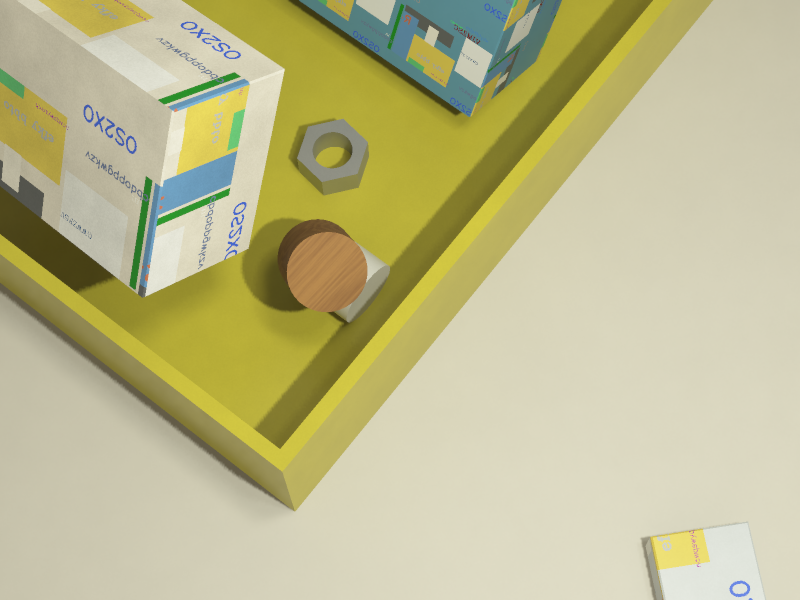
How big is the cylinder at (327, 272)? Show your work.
Actual size: about 4.5 cm
Edges: (290, 231), (353, 301)
Size in the image = sqrt((353 - 290)^2 + (301 - 231)^2) = 94 px
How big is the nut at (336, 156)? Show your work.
Actual size: about 3.7 cm
Edges: (298, 165), (368, 149)
Size in the image = sqrt((368 - 298)^2 + (165 - 149)^2) = 72 px
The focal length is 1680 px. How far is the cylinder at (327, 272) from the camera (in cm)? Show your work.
Distance = focal length * actual size / size in the image = 1680 * 4.5 / 94 = 80.4 cm
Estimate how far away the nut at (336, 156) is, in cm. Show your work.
Distance = focal length * actual size / size in the image = 1680 * 3.7 / 72 = 86.3 cm
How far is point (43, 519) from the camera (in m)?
0.811
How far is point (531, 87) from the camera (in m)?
0.886
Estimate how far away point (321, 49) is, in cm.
89.6
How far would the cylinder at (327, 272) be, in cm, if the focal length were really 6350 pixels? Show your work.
Distance = focal length * actual size / size in the image = 6350 * 4.5 / 94 = 304.0 cm
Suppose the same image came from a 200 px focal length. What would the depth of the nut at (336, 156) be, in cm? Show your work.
Distance = focal length * actual size / size in the image = 200 * 3.7 / 72 = 10.3 cm
